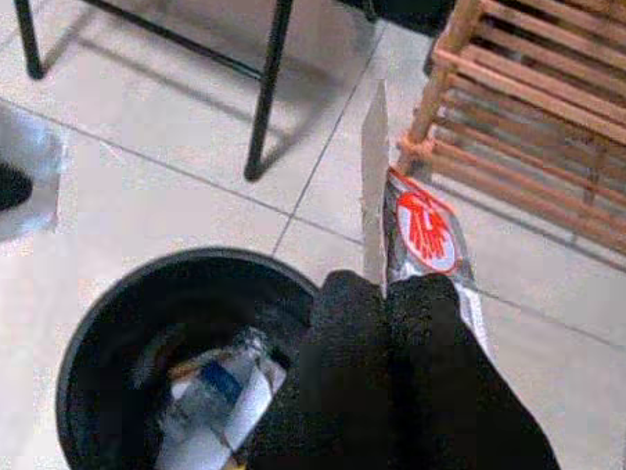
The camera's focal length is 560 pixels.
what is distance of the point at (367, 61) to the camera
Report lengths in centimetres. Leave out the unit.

99.3

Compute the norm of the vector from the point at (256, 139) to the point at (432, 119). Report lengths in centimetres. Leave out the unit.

24.8

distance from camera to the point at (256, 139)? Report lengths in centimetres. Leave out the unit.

80.2

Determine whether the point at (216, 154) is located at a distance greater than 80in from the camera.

No

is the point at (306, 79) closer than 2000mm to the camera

Yes

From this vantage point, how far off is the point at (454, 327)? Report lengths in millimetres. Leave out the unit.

77

